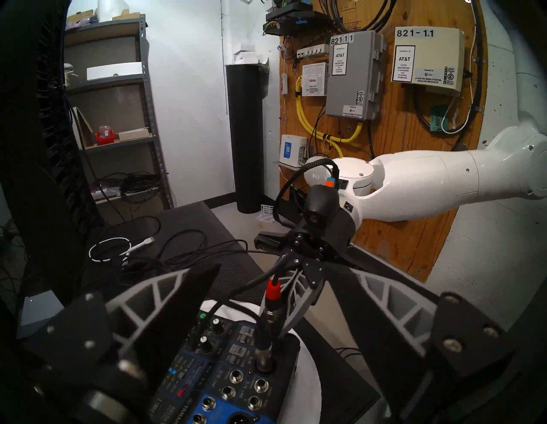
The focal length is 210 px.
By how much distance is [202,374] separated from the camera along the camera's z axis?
18.1cm

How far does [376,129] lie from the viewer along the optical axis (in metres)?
0.947

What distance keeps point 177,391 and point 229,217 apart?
1.733 m

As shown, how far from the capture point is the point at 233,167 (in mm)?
1825

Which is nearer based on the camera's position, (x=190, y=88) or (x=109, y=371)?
(x=109, y=371)

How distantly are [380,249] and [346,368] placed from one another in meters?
1.050

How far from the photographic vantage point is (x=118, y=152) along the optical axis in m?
1.385

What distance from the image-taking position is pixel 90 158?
128.3 centimetres

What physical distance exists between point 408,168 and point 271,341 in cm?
27.8

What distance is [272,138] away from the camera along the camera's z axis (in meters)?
1.670

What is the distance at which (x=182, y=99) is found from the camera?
59.30 inches

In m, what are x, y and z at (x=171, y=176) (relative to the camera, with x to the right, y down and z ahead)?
(-0.841, -0.281, 1.684)

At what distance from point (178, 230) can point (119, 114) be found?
1.353m

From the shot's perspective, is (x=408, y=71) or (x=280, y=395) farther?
(x=408, y=71)

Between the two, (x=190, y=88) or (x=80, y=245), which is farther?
(x=190, y=88)

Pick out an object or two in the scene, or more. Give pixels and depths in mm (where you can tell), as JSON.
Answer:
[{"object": "blue mixer", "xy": [237, 381], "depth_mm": 171}, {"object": "aux cable", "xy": [270, 313]}]

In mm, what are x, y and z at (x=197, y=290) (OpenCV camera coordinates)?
(-36, 39, 97)

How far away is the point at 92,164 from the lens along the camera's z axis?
4.268ft
